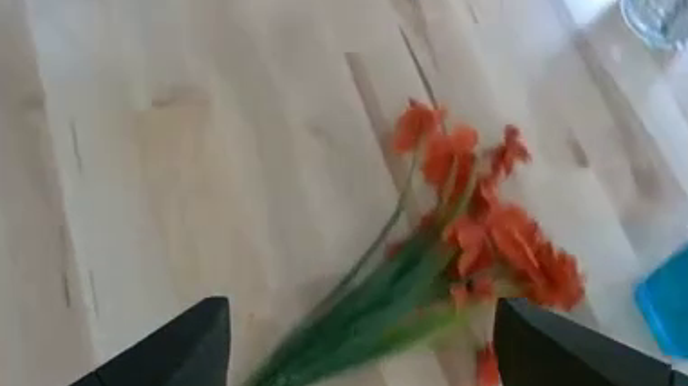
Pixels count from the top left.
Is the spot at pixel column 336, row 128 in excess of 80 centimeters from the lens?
no
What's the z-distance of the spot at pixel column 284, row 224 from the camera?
That's 32.4 centimeters.
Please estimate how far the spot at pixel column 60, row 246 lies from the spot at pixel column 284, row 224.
My estimate is 11.7 centimeters.
